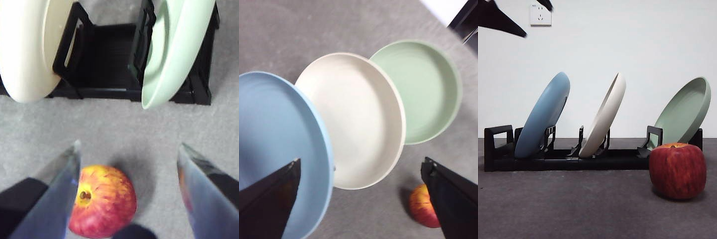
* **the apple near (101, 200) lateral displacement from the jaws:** 2.6 centimeters to the left.
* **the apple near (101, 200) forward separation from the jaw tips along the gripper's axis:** 9.8 centimeters.
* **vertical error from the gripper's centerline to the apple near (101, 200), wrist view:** 11.6 centimeters down.
